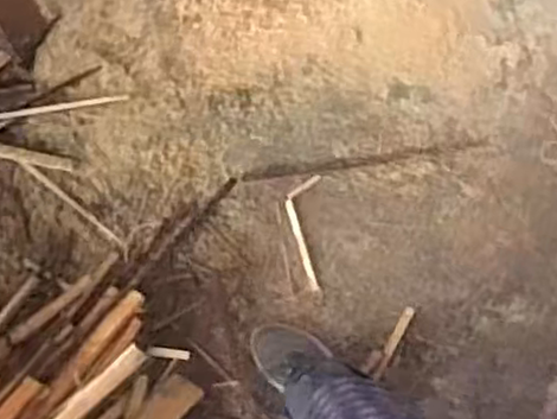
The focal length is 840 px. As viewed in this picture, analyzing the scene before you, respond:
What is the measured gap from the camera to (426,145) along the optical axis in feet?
5.35

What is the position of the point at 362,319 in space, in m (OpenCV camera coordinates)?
(0.149, 0.198, 1.502)

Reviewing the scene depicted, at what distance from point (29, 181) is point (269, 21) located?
56.9 cm

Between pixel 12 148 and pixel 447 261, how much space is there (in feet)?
2.75

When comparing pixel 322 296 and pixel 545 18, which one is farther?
pixel 545 18

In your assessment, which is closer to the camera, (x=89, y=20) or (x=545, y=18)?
(x=89, y=20)

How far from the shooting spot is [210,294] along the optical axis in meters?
1.50

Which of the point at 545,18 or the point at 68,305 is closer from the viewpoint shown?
the point at 68,305

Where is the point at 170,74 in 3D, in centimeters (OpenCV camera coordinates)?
(-21.3, -26.4, 163.6)

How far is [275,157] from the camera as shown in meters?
1.61

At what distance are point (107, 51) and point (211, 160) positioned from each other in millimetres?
292

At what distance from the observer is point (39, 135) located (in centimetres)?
156.9

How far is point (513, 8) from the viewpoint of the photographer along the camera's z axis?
1745 millimetres

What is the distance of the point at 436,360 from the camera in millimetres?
1498

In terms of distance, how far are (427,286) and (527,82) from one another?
0.48m

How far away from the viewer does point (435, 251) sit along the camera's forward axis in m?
1.56

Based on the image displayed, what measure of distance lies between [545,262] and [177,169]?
2.327 feet

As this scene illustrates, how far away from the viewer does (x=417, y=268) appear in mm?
1546

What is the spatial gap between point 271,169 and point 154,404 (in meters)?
0.50

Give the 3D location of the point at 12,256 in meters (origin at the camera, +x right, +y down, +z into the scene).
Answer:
(-0.485, 0.087, 1.504)

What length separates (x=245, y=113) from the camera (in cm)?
162.8
